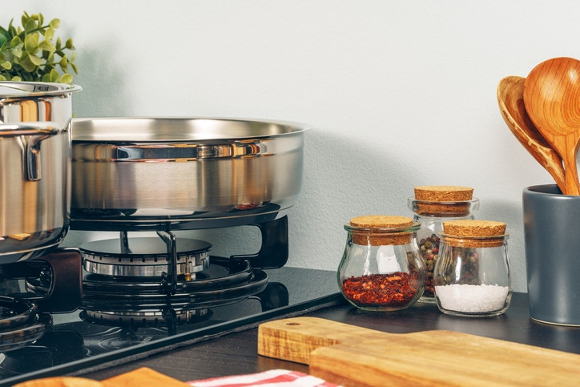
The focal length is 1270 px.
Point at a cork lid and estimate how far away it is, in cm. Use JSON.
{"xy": [381, 229], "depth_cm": 115.8}
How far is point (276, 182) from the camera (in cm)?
122.0
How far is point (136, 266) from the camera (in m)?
1.239
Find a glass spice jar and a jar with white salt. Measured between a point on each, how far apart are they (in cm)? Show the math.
Glass spice jar: pixel (433, 219), depth ≈ 121.4 cm
Jar with white salt: pixel (473, 269), depth ≈ 114.7 cm
Gap in the image plane ≈ 5.2 cm
Depth gap = 121.4 - 114.7 = 6.7 cm
Straight-line distance = √(gap in the image plane² + depth gap²) = √(5.2² + 6.7²) = 8.5 cm
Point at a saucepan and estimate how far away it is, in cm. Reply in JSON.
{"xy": [183, 170], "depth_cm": 115.4}
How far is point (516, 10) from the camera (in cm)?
122.0
